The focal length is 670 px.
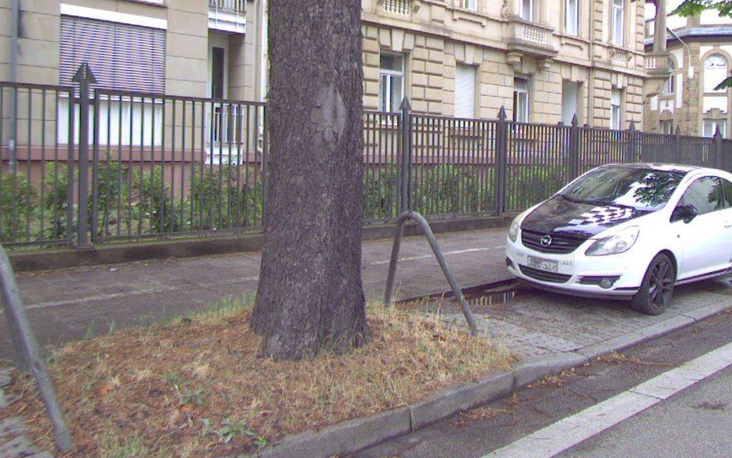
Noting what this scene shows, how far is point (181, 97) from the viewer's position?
8.32m

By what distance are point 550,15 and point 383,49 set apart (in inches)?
307

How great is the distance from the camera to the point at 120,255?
25.8 ft

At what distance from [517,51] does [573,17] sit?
5.00 m

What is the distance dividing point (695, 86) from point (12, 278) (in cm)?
3720

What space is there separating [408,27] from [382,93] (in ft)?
6.30

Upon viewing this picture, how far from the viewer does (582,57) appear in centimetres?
2430

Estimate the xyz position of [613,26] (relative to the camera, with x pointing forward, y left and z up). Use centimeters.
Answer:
(2556, -978, 767)

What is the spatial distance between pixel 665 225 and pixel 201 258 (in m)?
5.28

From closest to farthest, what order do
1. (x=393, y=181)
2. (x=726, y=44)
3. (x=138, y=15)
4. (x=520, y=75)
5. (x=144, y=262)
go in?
(x=144, y=262) < (x=393, y=181) < (x=138, y=15) < (x=520, y=75) < (x=726, y=44)

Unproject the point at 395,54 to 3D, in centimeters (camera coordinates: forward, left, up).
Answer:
(1898, -85, 485)

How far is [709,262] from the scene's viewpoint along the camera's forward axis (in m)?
7.34

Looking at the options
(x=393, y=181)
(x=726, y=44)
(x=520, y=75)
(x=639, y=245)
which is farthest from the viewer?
(x=726, y=44)

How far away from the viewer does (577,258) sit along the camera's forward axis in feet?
21.4

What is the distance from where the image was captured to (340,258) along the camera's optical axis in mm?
8525

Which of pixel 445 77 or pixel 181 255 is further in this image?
pixel 445 77

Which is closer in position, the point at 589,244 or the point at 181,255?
the point at 589,244

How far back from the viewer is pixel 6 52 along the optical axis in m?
12.1

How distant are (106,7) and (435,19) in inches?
373

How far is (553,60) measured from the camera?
76.2 feet

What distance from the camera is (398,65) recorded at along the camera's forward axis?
62.6 ft

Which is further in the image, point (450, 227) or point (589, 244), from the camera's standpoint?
point (450, 227)

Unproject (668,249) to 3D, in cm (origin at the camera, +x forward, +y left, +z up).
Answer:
(690, -313, -20)
